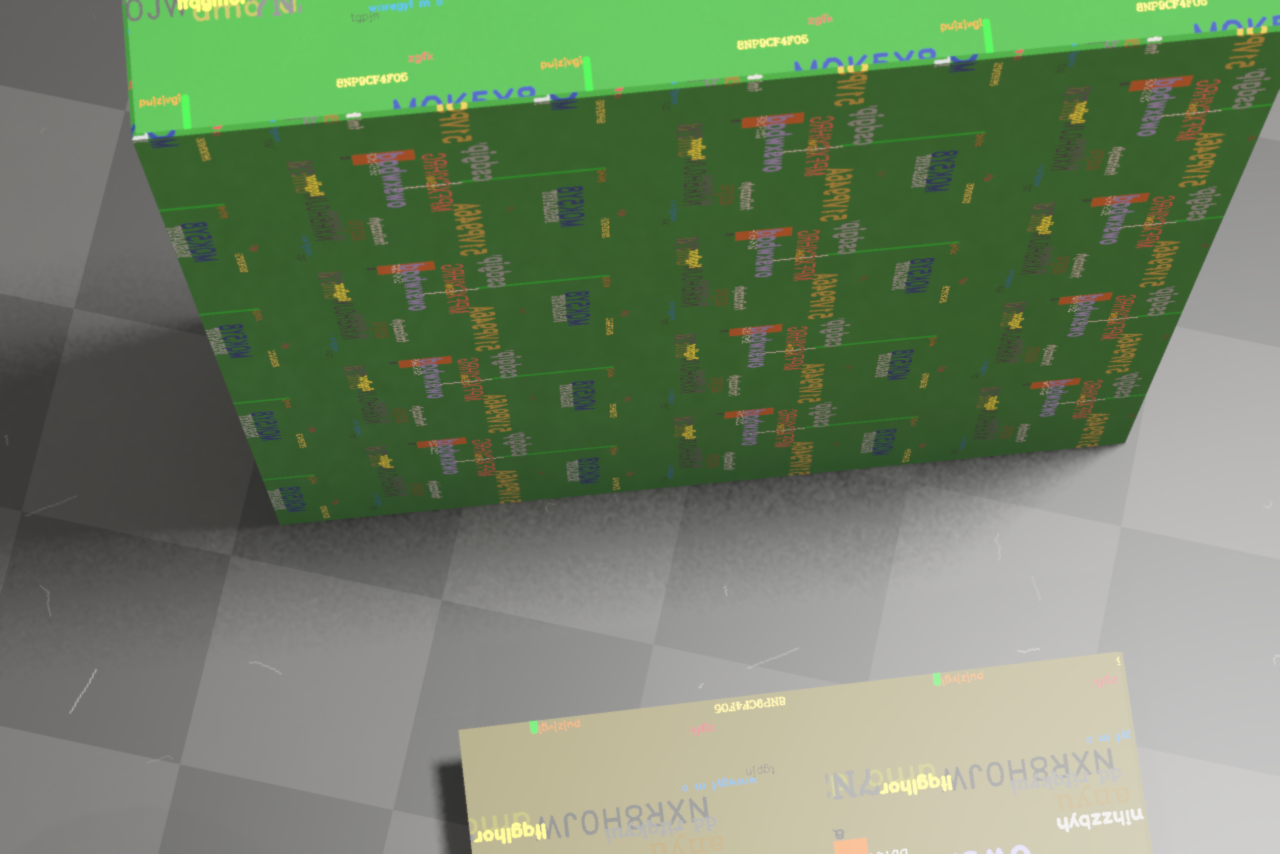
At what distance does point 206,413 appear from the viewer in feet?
3.194

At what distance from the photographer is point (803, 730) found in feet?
3.042

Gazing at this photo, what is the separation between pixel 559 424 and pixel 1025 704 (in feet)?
0.397

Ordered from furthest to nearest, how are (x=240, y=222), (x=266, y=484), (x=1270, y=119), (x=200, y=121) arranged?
1. (x=1270, y=119)
2. (x=266, y=484)
3. (x=240, y=222)
4. (x=200, y=121)

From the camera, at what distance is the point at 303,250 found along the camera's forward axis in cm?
76.3

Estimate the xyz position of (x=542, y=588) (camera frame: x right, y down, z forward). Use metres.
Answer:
(-0.022, 0.037, 0.963)

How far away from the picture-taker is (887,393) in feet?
2.968

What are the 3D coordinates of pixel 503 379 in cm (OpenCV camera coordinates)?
(-2.8, -1.0, 86.3)

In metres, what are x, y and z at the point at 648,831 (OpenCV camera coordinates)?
(0.002, 0.088, 0.922)

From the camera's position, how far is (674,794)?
92.4 cm

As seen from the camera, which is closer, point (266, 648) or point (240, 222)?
point (240, 222)

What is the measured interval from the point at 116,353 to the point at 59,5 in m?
0.086

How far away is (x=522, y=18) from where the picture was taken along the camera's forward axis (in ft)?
2.293

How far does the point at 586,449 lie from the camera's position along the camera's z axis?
926 millimetres

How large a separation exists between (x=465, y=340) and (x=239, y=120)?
5.68 inches

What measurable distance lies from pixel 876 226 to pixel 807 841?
0.187 m

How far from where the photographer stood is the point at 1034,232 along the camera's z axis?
2.618 ft

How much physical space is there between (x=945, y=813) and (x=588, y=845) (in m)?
0.078

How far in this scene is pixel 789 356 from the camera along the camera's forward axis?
867 millimetres

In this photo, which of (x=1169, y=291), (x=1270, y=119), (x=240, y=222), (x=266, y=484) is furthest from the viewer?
(x=1270, y=119)

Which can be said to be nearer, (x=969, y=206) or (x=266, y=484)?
(x=969, y=206)

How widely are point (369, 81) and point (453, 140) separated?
0.022 meters

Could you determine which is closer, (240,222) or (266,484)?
(240,222)
